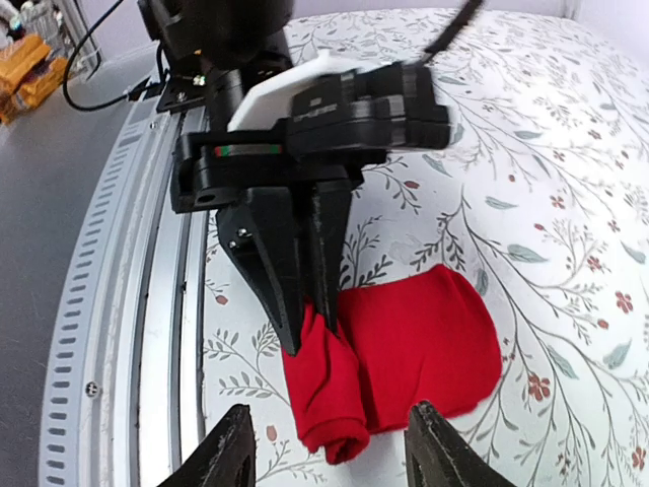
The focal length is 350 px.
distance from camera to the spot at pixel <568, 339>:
167 mm
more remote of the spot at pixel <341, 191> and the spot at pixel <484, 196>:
the spot at pixel <484, 196>
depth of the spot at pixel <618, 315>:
168 mm
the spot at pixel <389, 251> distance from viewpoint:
217 mm
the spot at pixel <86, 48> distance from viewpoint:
485 mm
